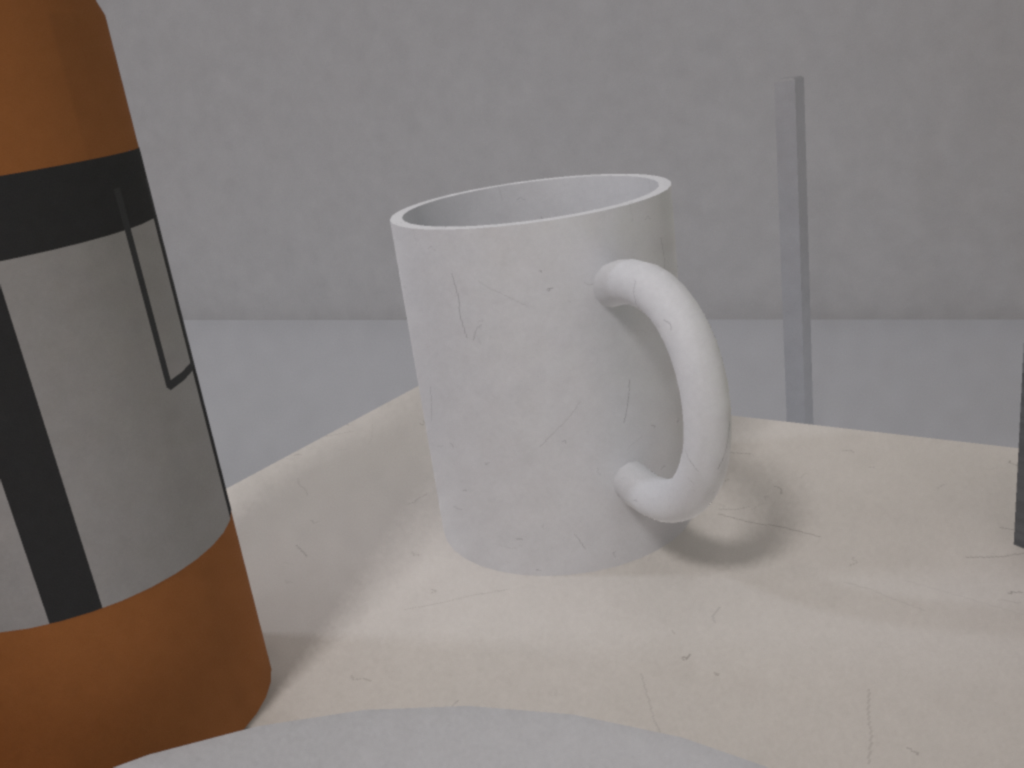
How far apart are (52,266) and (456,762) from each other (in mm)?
103

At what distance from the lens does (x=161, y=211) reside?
3.911m

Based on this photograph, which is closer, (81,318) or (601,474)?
(81,318)

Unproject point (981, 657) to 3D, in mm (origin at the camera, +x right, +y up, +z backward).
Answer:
(92, -54, -186)

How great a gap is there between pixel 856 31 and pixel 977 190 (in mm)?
551

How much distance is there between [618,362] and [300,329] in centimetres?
354.2

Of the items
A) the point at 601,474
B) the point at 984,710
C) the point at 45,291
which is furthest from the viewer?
the point at 601,474

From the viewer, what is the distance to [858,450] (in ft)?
0.918

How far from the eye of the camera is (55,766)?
174 mm

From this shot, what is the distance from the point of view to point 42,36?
14.8 centimetres

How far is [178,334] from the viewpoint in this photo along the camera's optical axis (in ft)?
0.589

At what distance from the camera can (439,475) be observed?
0.818 feet

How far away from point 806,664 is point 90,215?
0.158 meters

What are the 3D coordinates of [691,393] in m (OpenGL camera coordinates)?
(0.036, -0.002, -0.190)

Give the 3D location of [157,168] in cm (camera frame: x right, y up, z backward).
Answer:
(-143.6, 87.3, -383.8)

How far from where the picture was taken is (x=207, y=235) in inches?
151.66

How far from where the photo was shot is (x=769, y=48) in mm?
2713

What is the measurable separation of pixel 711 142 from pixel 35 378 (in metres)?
2.900

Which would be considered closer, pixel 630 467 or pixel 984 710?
pixel 984 710

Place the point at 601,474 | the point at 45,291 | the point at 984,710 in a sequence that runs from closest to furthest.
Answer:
the point at 45,291 < the point at 984,710 < the point at 601,474

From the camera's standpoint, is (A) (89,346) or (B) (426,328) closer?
(A) (89,346)

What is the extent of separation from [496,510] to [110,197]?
0.116 metres

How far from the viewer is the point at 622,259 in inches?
8.45
